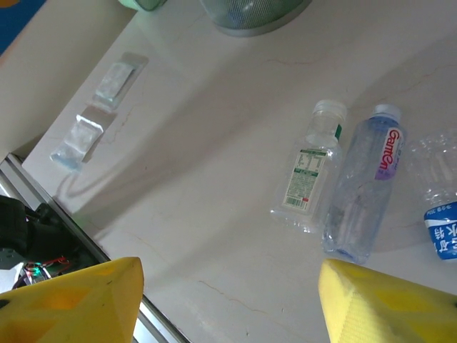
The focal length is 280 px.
the green-and-white label at pixel column 310, row 166 or the white cap at pixel column 387, row 111 closer to fingers The green-and-white label
What is the projected distance from the fingertips to the blue label at pixel column 445, row 232 along the approach direction (centimeters)? 13.2 cm
How far do I need to slide sideways to line up with the blue label at pixel column 445, row 232 (centimeters)? 19.5 cm right
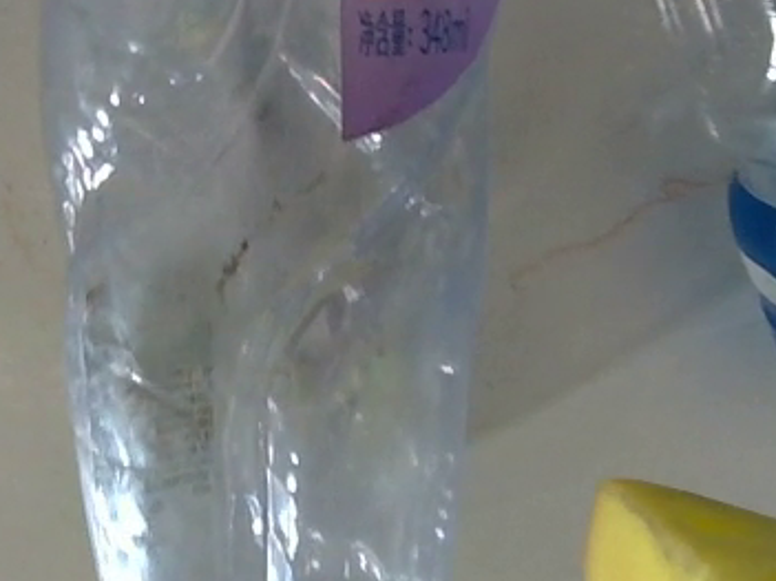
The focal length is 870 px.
What is the projected distance from the fingertips to the bottle at pixel column 257, row 252 along the approach direction (centimeters)? 1.3 cm
How far do I need to slide sideways to line up with the bottle at pixel column 257, row 252 (centimeters)? 0.3 cm left
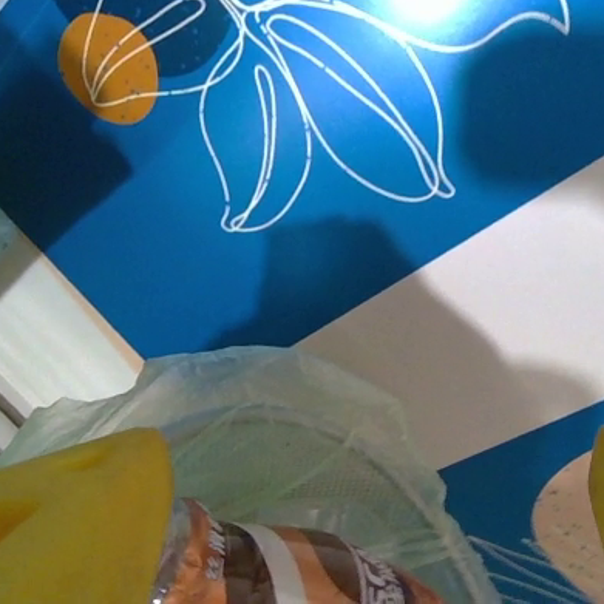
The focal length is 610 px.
What is the projected distance from the fingertips to the brownish bottle at pixel column 294, row 566 along the approach direction (centimeters)? 4.5 cm
How far do I need to slide sideways to line up with the brownish bottle at pixel column 294, row 566 (centimeters)? 2.4 cm left
